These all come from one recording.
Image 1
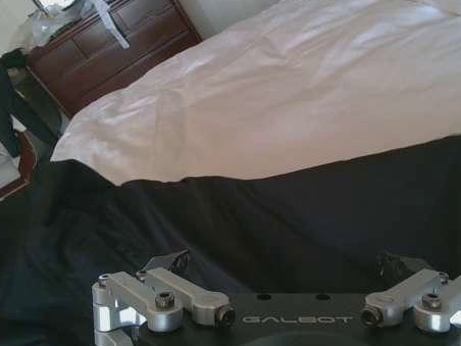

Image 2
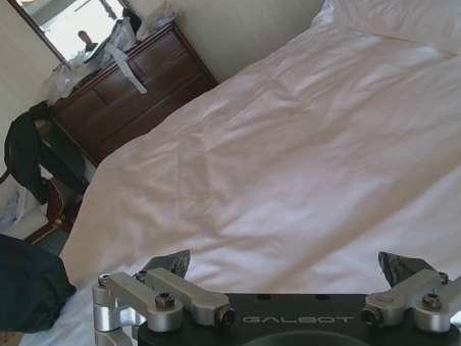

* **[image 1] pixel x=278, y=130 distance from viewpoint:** 65 centimetres
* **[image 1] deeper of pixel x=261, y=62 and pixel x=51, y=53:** pixel x=51, y=53
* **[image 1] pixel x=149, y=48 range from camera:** 291 centimetres
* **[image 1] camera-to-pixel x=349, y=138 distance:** 54 centimetres
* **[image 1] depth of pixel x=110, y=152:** 105 centimetres
